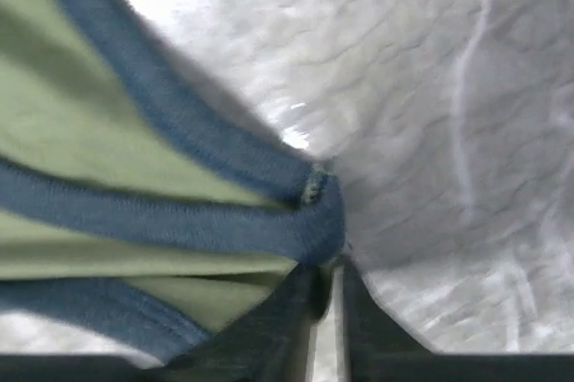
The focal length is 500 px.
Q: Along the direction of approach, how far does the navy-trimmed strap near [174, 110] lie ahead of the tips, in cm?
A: 2.2
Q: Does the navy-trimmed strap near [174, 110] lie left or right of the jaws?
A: left
